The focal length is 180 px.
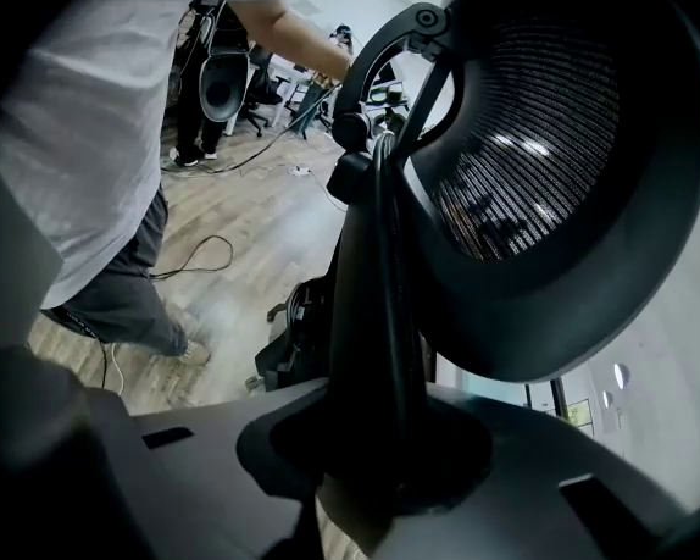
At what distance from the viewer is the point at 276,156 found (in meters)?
1.947

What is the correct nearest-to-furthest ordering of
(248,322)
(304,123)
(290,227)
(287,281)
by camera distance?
(248,322), (287,281), (290,227), (304,123)

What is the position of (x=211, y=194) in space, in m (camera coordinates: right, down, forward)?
(-1.164, -0.709, 1.289)

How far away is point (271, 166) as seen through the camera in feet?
6.000

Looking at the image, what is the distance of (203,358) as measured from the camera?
0.838 metres

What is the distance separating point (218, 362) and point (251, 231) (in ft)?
3.199

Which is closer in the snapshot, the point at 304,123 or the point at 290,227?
the point at 290,227

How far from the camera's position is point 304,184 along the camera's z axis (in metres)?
1.980

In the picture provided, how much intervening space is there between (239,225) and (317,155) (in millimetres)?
1884

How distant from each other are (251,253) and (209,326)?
0.592m

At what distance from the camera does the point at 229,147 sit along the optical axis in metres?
1.612

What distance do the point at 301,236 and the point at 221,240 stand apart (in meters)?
0.662

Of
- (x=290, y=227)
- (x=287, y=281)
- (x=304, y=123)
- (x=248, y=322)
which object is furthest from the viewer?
(x=304, y=123)

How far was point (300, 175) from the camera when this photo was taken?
203.2 cm

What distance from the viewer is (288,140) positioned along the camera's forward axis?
225.4 cm

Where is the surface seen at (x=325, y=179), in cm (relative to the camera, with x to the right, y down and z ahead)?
(-34.2, -130.9, 225.5)

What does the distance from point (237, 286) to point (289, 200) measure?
3.407 ft

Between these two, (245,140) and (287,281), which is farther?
(245,140)

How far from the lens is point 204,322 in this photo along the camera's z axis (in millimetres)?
923

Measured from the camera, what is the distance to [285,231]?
154.2 centimetres

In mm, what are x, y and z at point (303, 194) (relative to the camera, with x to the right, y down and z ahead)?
(-517, -923, 1889)

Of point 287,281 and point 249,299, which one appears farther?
point 287,281

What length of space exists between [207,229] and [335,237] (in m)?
1.126
